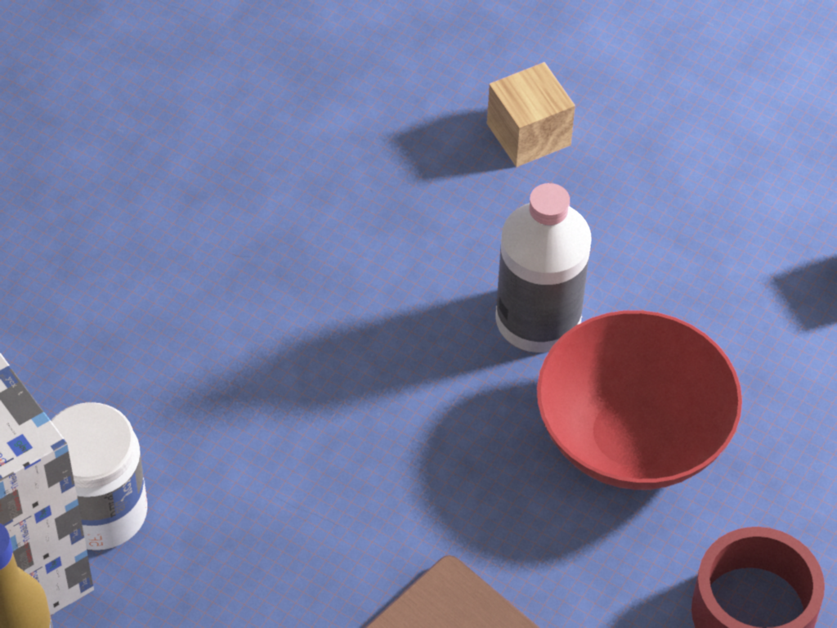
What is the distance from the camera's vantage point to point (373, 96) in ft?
7.18

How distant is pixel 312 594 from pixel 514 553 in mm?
156

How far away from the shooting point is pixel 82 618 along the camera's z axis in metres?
1.90

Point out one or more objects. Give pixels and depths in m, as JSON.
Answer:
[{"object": "jar", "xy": [105, 473], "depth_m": 1.851}]

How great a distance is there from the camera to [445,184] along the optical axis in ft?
7.01

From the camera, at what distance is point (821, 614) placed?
191.3 centimetres

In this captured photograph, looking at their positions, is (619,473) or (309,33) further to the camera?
(309,33)

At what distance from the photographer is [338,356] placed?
203.8cm

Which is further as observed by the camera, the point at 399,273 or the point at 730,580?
the point at 399,273

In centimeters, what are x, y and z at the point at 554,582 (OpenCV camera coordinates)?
(10.2, 20.2, 192.5)

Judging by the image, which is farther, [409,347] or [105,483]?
[409,347]

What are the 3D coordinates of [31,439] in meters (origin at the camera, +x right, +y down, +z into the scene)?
(-0.264, 0.085, 1.742)

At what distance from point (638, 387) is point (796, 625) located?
25.5cm

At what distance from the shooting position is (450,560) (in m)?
1.92

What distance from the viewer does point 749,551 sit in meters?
1.91

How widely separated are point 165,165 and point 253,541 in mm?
370

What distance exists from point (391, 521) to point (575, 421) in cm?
16.7

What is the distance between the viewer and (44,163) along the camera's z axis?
2.14 metres
